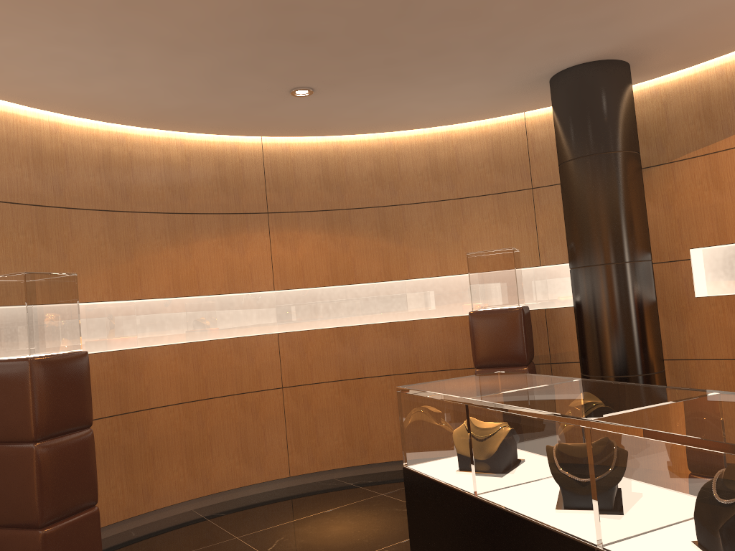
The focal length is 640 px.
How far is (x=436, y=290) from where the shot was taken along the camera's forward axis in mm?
6271

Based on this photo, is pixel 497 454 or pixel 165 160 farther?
pixel 165 160

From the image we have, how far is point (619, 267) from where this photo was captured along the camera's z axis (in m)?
4.73

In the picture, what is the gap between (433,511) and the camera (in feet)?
8.99

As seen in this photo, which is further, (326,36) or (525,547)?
(326,36)

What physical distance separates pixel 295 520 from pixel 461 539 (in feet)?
9.07

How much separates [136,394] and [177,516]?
3.64 feet

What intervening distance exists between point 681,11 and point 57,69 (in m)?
4.01

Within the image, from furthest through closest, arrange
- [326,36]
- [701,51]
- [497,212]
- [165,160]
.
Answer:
[497,212] → [165,160] → [701,51] → [326,36]

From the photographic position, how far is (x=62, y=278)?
398 cm

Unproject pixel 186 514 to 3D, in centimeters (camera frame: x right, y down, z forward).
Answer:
(-154, 203, 543)

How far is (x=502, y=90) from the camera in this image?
17.4 ft

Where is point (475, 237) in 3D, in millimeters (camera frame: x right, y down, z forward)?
(1056, -375, 6220)

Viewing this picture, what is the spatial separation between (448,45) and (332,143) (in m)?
2.23

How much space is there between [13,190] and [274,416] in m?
2.89

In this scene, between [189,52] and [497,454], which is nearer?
[497,454]

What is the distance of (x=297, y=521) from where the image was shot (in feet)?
16.3

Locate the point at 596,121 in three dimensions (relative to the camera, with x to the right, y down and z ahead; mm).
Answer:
(1723, -1160, 4797)

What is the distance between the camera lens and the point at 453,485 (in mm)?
2584

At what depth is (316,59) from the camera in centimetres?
430

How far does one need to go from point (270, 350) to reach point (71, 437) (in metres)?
2.30

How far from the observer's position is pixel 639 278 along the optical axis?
15.5 feet

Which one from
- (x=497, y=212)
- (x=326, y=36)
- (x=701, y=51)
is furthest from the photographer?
(x=497, y=212)
